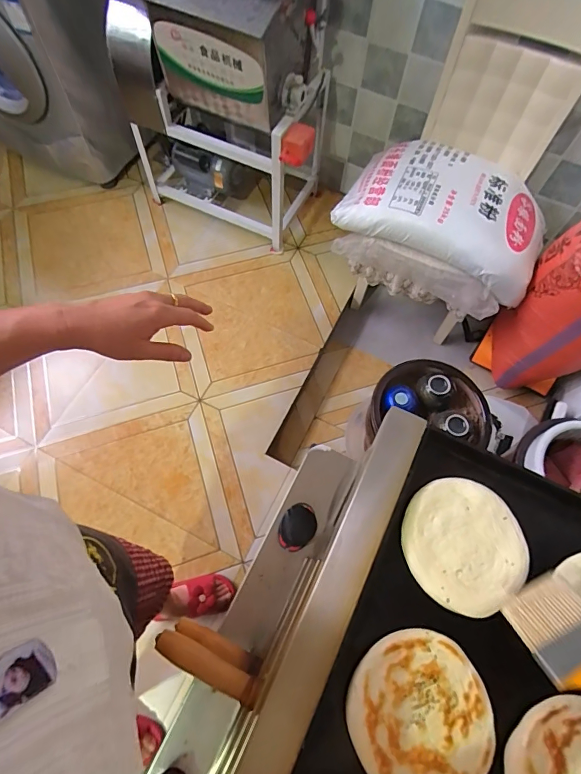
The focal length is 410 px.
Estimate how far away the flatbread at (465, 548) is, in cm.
42.9
